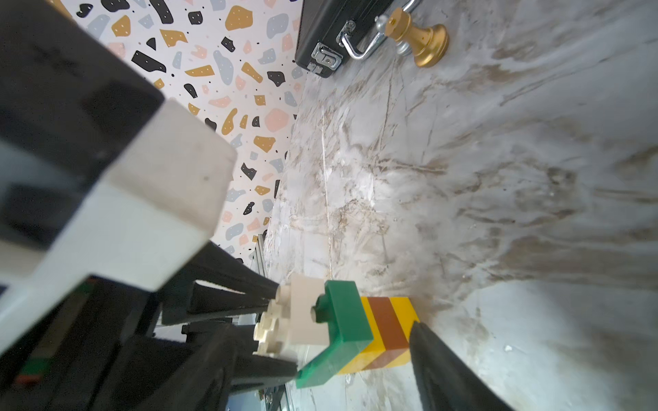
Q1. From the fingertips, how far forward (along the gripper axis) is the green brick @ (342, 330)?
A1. 13 mm

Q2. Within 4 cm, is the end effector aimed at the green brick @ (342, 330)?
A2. yes

